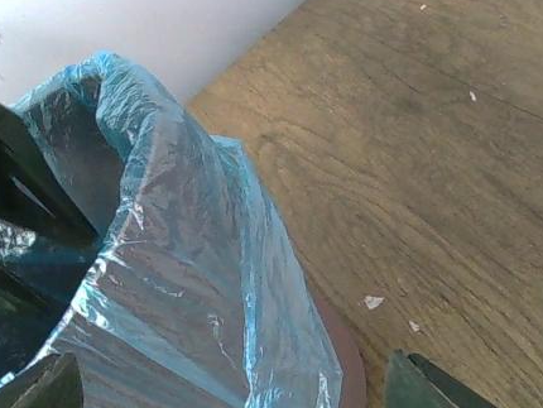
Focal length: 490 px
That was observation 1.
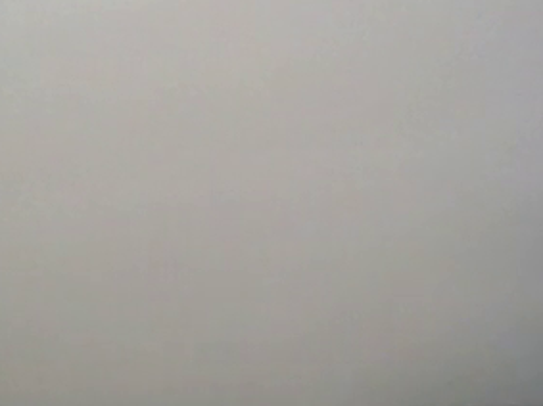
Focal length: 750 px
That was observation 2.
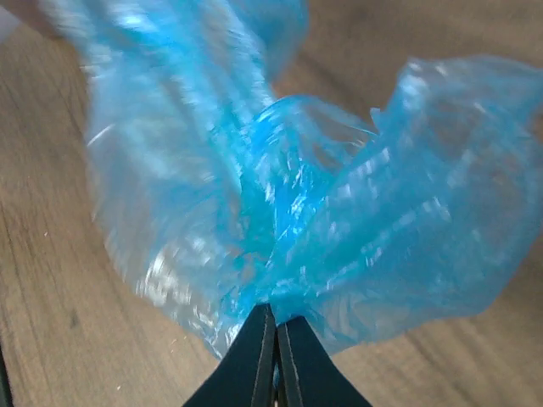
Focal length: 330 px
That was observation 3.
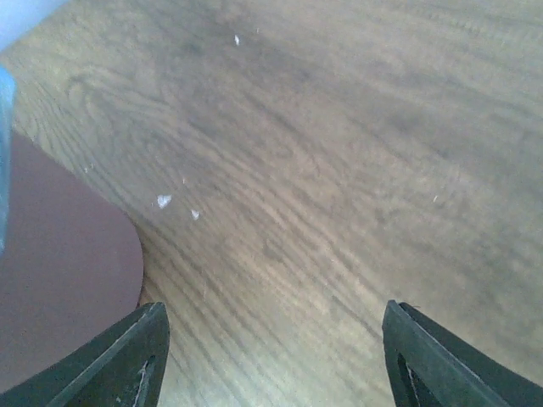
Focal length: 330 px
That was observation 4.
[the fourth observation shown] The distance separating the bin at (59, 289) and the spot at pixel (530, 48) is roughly 43.6 centimeters.
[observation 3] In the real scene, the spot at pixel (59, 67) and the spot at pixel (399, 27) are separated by 43.9 centimeters, point to point.
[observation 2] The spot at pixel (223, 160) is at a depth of 59.4 centimeters.
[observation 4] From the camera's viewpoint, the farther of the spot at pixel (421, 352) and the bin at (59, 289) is the bin at (59, 289).
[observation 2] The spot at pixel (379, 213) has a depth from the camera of 58.8 centimeters.
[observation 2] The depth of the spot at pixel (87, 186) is 63.9 centimeters.
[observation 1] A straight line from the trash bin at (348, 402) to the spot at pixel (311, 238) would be 17.1 centimeters long.
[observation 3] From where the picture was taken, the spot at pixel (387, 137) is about 23.3 centimeters away.
